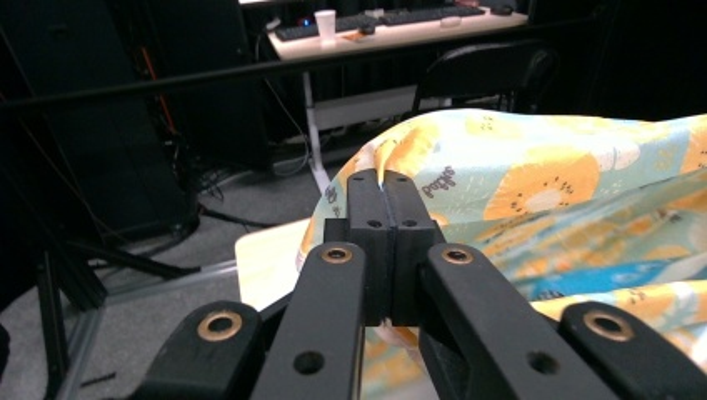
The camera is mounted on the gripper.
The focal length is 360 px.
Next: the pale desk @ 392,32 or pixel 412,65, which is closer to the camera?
the pale desk @ 392,32
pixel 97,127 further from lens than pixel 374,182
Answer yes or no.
yes
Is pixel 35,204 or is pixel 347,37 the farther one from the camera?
pixel 347,37
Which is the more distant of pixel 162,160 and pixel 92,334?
pixel 162,160
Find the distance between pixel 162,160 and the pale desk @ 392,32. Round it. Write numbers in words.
one hundred three centimetres
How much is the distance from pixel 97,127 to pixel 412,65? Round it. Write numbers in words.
one hundred fifty-two centimetres
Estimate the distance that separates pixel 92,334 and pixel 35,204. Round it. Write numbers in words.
forty-seven centimetres
